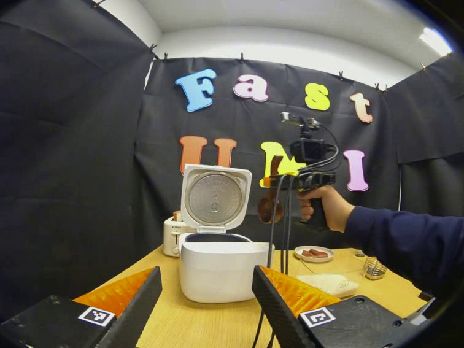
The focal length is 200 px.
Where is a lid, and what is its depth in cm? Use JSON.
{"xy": [214, 191], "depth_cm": 64.9}
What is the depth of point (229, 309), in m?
0.385
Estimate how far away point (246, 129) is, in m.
1.111
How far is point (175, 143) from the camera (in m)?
1.089
